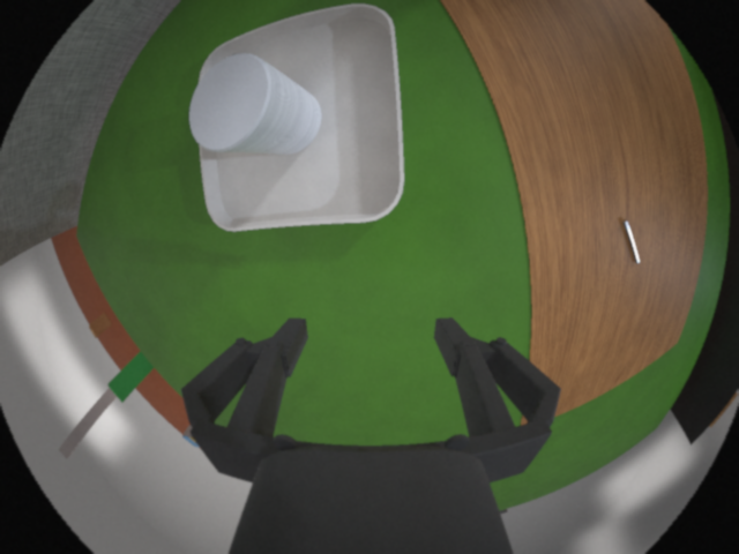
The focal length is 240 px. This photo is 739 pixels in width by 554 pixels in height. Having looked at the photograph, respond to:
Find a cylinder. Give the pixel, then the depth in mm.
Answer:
[252, 109], 76 mm

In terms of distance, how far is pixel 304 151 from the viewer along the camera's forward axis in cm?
14.7

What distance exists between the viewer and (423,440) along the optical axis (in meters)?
0.277

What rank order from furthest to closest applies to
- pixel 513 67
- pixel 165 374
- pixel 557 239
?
pixel 165 374 > pixel 557 239 > pixel 513 67

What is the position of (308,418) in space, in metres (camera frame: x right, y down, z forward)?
(-0.082, 0.190, 0.282)

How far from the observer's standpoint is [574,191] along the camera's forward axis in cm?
13.1

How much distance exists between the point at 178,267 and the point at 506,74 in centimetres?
34.3

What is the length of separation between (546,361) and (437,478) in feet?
0.830

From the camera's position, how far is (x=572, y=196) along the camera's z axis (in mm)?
133

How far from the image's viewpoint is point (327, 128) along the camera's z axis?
5.48 inches

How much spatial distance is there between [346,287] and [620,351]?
1.168 feet

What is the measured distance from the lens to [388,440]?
284mm

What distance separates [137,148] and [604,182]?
17.93 inches

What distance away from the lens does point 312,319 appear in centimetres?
20.8

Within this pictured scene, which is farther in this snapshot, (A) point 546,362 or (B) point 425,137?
(A) point 546,362

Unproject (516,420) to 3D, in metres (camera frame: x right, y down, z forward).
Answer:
(0.200, 0.195, 0.246)

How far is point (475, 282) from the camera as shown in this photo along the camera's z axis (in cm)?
17.5

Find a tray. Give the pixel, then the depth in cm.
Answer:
[344,139], 14.1 cm
